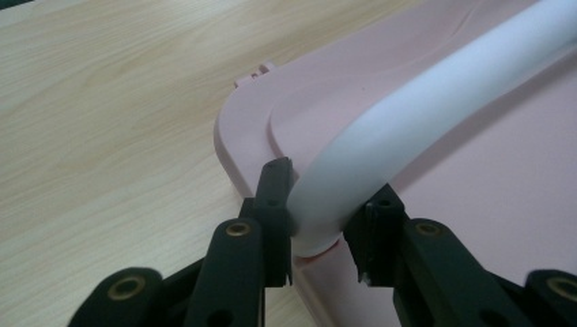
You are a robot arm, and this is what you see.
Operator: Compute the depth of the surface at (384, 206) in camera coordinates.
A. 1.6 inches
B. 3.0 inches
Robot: B. 3.0 inches
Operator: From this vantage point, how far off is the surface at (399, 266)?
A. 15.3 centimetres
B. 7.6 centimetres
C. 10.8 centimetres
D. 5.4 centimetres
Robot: B. 7.6 centimetres
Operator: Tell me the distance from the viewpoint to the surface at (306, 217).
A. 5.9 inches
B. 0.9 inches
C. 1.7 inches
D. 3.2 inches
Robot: D. 3.2 inches
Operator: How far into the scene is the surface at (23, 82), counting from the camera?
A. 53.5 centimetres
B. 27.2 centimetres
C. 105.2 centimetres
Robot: B. 27.2 centimetres
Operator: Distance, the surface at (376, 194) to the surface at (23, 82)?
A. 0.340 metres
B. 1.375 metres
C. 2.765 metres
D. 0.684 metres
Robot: A. 0.340 metres
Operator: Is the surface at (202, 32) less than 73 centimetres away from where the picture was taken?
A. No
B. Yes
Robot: B. Yes
